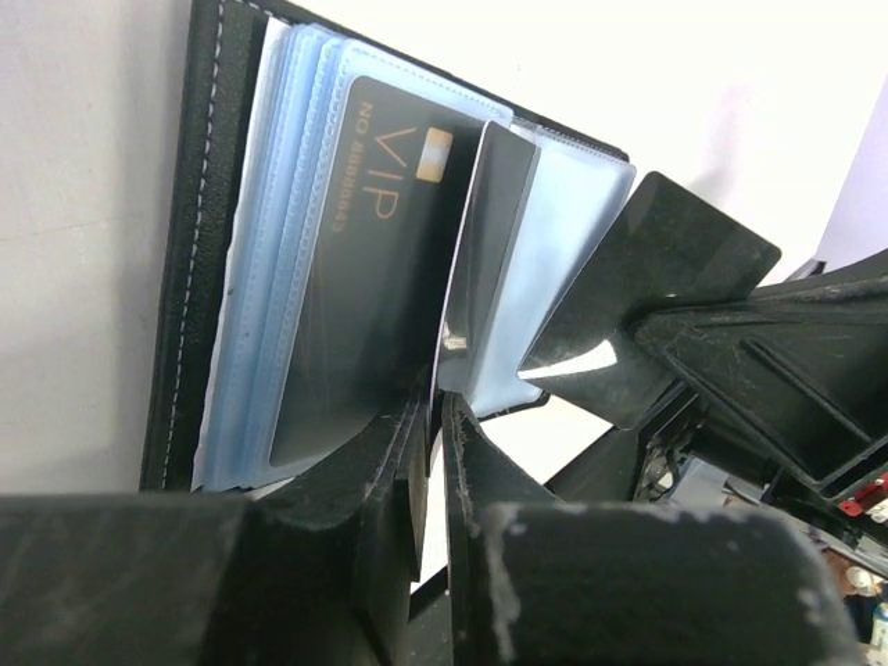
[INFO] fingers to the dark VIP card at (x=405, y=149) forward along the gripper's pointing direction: 3 centimetres.
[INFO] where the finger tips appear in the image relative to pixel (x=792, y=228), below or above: Below.
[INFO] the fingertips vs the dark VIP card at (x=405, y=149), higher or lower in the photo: Lower.
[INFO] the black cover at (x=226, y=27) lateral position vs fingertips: Left: 3 centimetres.
